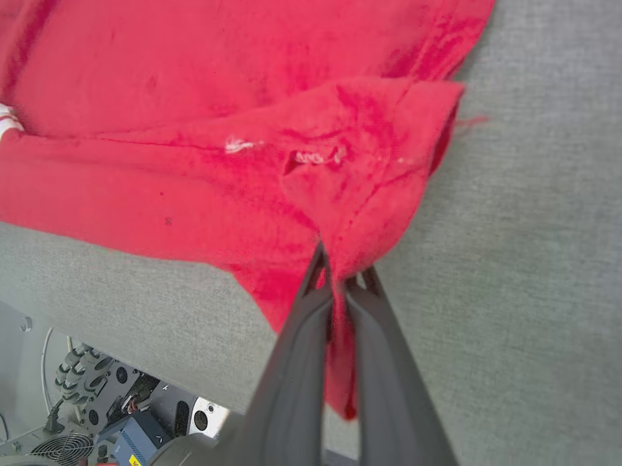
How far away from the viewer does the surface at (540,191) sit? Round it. 4 in
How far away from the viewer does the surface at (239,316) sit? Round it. 7 in
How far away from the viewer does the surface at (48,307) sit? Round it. 10 in
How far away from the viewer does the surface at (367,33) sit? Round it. 5 in
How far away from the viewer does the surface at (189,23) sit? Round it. 7 in
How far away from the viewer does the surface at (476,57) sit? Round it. 5 in
